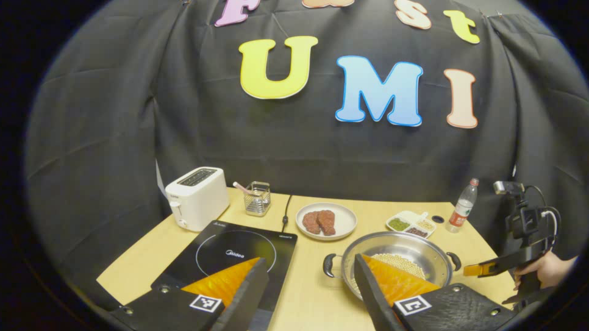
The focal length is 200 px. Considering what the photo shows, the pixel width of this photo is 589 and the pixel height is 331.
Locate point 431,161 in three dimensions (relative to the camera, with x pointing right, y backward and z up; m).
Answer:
(0.633, -0.740, 0.023)

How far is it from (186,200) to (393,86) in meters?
0.906

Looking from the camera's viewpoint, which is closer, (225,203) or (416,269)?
(416,269)

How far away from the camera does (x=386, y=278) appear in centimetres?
10.2

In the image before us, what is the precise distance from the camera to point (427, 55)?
58.0 cm

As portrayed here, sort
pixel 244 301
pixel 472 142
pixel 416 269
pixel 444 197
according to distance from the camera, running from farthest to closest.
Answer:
pixel 444 197
pixel 472 142
pixel 416 269
pixel 244 301

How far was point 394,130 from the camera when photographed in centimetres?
73.5

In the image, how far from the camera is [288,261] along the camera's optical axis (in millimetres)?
424

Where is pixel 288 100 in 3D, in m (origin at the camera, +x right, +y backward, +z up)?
(-0.031, -0.773, 0.305)

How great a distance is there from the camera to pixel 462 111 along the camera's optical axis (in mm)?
627

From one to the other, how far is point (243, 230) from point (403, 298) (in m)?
0.535

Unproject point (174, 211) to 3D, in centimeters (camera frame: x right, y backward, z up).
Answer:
(-41.1, -55.5, -17.6)

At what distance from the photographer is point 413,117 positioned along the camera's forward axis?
27.51 inches

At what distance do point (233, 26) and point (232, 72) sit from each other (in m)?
0.300

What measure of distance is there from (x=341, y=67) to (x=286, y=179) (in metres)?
0.611

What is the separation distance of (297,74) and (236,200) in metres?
0.662

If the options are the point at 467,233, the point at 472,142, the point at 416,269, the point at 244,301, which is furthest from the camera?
the point at 472,142

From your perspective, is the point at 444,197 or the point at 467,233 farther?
the point at 444,197

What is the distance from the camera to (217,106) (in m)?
0.831

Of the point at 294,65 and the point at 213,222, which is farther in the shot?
the point at 294,65

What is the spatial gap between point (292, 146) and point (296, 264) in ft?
1.783

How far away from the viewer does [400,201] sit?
0.832 metres

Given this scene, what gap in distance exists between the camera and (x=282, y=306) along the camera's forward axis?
32.1cm
